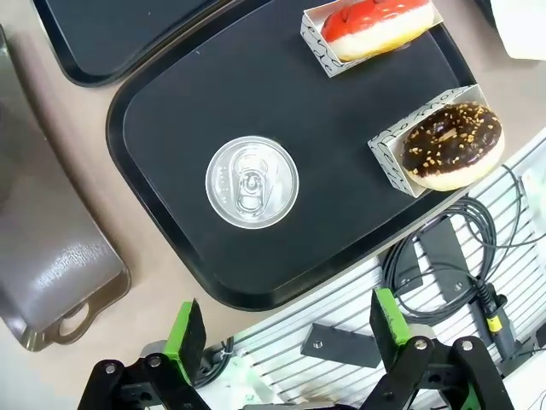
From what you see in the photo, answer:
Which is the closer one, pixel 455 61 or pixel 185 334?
pixel 185 334

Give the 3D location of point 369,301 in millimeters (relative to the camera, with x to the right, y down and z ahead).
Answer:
(162, 152, 483)

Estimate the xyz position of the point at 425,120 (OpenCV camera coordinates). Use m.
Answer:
(0.128, -0.075, 0.231)

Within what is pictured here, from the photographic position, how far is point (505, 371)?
0.493 m

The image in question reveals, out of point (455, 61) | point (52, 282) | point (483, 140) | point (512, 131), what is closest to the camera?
point (483, 140)

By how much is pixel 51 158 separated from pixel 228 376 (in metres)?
0.458

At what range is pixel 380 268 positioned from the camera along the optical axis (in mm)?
466

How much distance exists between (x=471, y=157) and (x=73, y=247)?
395 millimetres

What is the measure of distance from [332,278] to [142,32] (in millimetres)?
313

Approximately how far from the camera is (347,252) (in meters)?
0.299

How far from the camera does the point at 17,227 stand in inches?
11.82

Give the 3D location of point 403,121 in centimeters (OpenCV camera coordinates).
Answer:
(11.8, -7.8, 25.3)

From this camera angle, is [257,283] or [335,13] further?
[257,283]

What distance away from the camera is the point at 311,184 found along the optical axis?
28.4cm

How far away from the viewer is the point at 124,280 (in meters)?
0.303

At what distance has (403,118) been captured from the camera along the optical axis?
264 mm

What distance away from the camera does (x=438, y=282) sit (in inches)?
18.18

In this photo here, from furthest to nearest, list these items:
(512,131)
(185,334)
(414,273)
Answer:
(414,273)
(512,131)
(185,334)

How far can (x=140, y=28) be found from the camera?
24.8 cm

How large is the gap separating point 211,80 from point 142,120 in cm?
7.6

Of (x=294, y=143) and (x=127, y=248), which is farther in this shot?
(x=127, y=248)

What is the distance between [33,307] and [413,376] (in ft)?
1.532

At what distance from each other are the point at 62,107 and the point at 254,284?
283 mm
